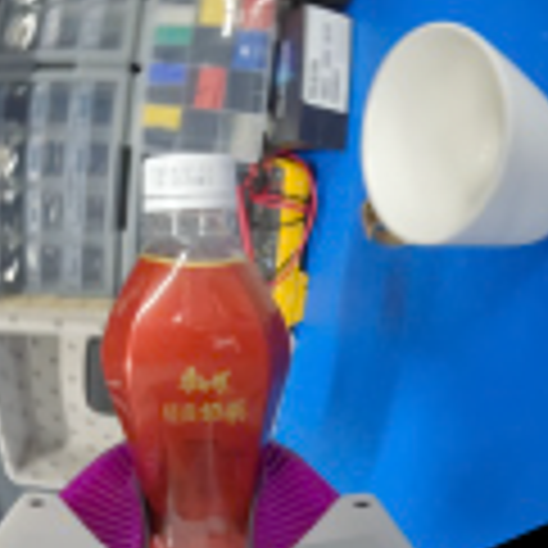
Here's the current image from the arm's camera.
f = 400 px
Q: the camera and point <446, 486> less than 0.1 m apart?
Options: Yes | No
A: No
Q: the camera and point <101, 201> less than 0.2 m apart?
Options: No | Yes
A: No
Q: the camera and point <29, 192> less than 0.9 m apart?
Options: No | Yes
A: Yes
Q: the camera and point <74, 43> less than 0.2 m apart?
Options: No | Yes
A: No
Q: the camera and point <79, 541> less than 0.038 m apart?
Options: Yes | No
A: No
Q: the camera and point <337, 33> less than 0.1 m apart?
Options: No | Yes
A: No
